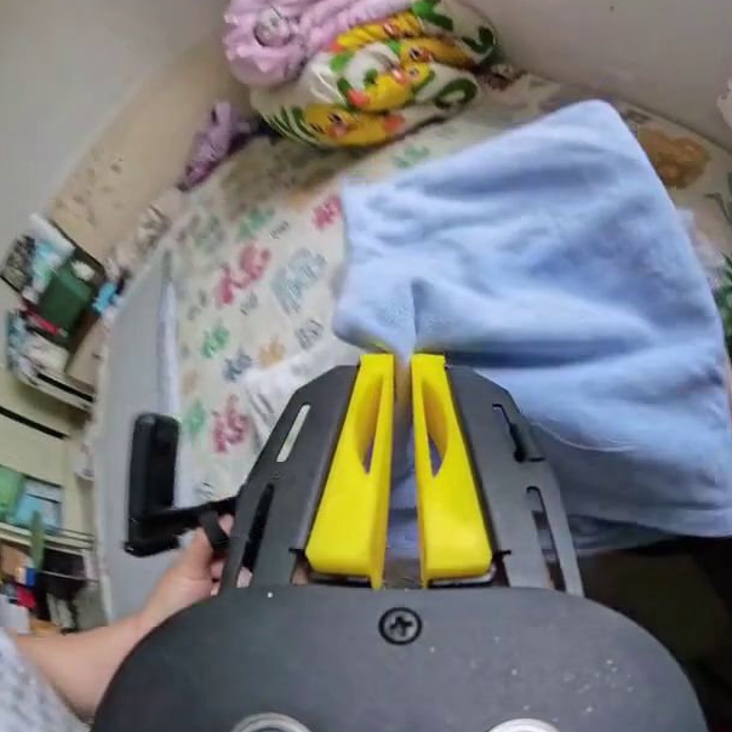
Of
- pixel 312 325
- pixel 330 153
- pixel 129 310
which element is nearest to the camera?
pixel 312 325

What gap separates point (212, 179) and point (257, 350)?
63.06 inches

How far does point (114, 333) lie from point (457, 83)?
204.5 centimetres

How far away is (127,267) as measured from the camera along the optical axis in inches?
72.59

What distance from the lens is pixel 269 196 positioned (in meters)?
1.272

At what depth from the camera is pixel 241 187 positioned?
148.9 centimetres

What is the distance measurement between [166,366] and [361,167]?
3.168 ft

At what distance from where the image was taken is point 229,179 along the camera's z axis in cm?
164.2

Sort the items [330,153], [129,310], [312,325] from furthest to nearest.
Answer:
[129,310] > [330,153] > [312,325]

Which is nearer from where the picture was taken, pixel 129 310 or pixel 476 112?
pixel 476 112

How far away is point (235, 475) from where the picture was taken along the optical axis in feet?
2.479

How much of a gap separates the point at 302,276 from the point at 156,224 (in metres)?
1.566

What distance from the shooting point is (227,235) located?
4.277ft

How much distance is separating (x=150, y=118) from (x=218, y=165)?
25.85 inches

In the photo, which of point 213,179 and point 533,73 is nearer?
point 533,73

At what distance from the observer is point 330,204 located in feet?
3.328

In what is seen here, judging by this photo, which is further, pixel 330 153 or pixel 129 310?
pixel 129 310

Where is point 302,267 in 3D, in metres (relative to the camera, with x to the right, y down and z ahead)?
(-0.182, -0.274, 0.925)

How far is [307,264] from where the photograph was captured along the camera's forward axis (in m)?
0.921

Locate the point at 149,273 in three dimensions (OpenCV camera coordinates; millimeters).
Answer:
(-1231, -512, 1685)

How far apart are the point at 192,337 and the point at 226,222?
60.6cm

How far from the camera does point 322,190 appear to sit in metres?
1.079

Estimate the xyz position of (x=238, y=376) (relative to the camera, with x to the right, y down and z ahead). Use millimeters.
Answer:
(-341, 27, 877)
